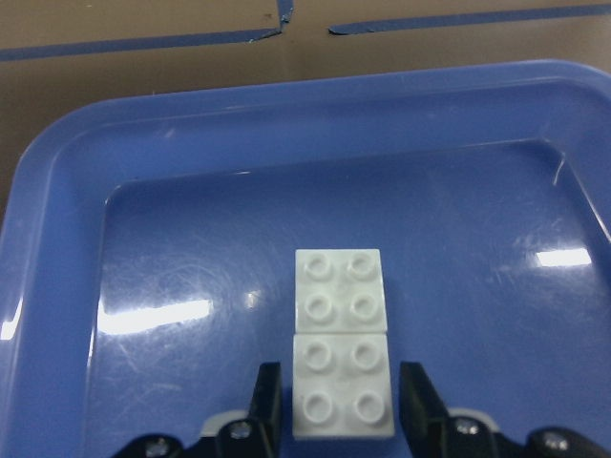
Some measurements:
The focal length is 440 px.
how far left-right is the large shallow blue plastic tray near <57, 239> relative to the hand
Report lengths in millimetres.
left: 109
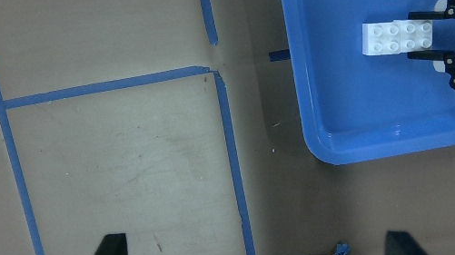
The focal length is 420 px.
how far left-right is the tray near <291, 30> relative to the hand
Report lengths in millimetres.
right: 50
